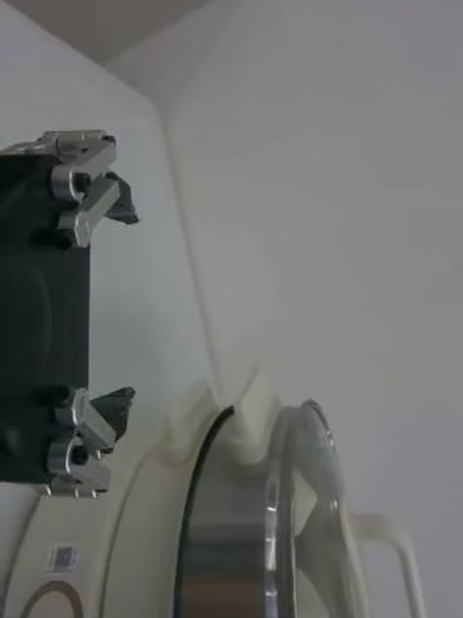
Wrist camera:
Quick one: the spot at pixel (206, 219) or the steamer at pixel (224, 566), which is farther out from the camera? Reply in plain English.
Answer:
In terms of distance to the camera, between the steamer at pixel (224, 566) and the spot at pixel (206, 219) the larger belongs to the spot at pixel (206, 219).
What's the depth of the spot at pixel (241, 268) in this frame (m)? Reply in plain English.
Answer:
From where the picture was taken, the spot at pixel (241, 268) is about 0.694 metres away.
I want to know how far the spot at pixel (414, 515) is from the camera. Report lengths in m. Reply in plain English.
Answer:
Relative to the camera, the spot at pixel (414, 515) sits at a depth of 0.658 metres.
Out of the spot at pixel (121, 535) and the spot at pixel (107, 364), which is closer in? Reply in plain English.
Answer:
In this photo, of the spot at pixel (121, 535) and the spot at pixel (107, 364), the one closer to the camera is the spot at pixel (121, 535).
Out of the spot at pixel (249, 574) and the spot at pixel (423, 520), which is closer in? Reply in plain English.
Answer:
Depth-wise, of the spot at pixel (249, 574) and the spot at pixel (423, 520), the nearer is the spot at pixel (249, 574).
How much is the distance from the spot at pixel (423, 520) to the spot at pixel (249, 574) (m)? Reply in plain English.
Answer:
Measured point to point, the spot at pixel (423, 520) and the spot at pixel (249, 574) are 0.540 metres apart.
